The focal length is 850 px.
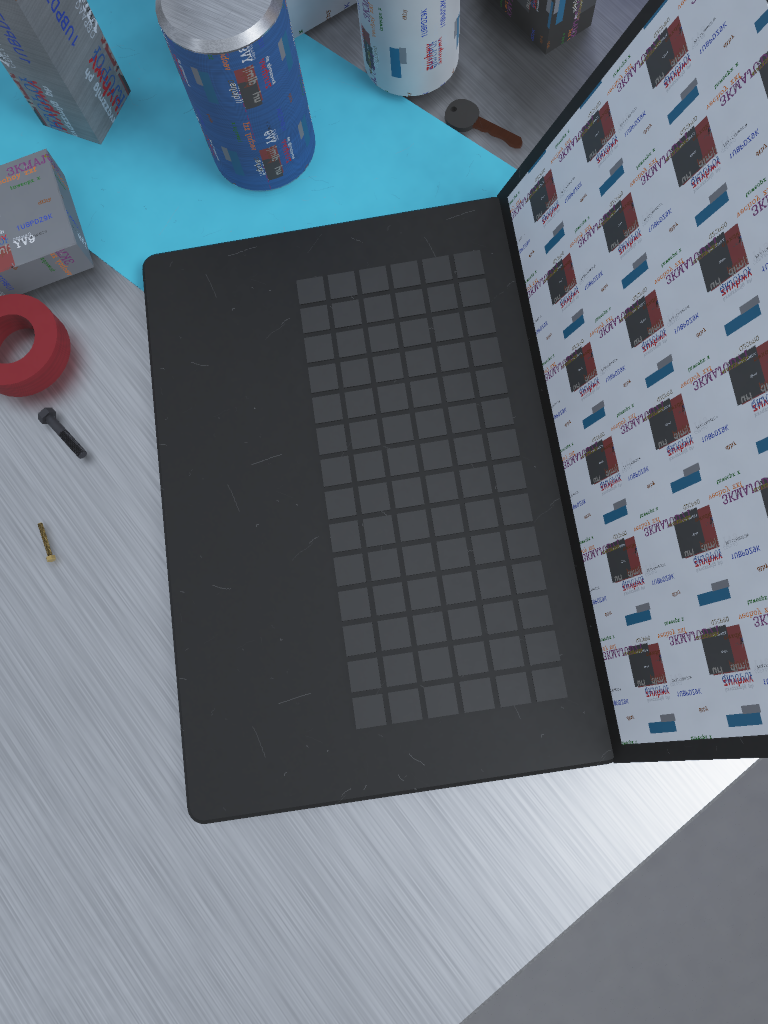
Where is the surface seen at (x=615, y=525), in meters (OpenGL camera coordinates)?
(0.115, -0.007, -0.423)

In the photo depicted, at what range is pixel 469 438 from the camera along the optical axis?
1.565 feet

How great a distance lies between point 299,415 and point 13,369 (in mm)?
173

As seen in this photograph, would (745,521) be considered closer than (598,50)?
Yes

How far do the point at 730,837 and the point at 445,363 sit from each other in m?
0.637

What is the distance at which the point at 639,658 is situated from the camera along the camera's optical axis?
0.410 m

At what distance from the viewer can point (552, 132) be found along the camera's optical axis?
0.460m

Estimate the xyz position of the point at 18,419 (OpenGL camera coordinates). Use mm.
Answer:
(-221, 56, -514)

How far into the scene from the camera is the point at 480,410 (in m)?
0.482

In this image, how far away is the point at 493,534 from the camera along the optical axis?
0.463 metres

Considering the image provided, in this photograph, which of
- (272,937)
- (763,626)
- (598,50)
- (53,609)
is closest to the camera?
(763,626)

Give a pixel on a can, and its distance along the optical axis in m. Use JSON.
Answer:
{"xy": [243, 86], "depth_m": 0.448}

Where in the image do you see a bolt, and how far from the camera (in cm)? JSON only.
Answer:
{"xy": [61, 431], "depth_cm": 50.2}

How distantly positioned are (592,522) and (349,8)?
0.391 m

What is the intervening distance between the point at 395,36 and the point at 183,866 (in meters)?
0.480

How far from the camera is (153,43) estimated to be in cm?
57.3

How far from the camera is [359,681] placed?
1.472 feet

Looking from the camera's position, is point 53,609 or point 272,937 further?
point 53,609

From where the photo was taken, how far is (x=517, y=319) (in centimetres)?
49.4
